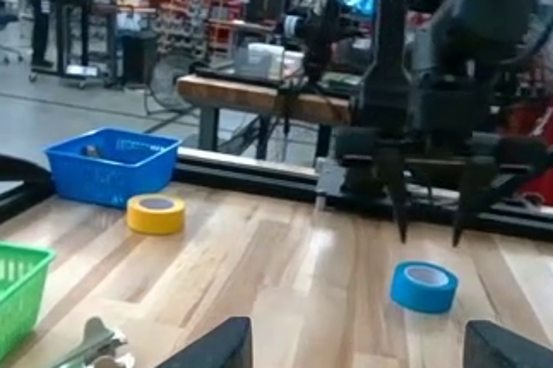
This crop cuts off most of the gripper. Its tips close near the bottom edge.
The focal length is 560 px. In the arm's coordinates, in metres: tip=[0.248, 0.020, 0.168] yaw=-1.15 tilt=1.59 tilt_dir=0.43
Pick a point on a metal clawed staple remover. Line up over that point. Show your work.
Metal clawed staple remover: pixel (83, 358)
Where the gripper would land: below the picture
Offset right in the picture ≈ -0.141 m
Offset up in the picture ≈ 0.221 m
Picture right, in the arm's axes = (cos(yaw), sin(yaw)) = (cos(-1.15), sin(-1.15)) = (0.408, -0.913)
Picture up, in the arm's axes = (-sin(yaw), cos(yaw)) = (0.913, 0.408)
Move = offset right × picture right + offset up × picture up = -0.141 × (0.408, -0.913) + 0.221 × (0.913, 0.408) = (0.144, 0.219) m
Target = tip + move = (0.248, 0.020) + (0.144, 0.219) = (0.392, 0.239) m
Length of the move = √(0.144² + 0.219²) = 0.262 m
Lined up already (within 0.02 m)? 0.262 ≥ 0.02, so no
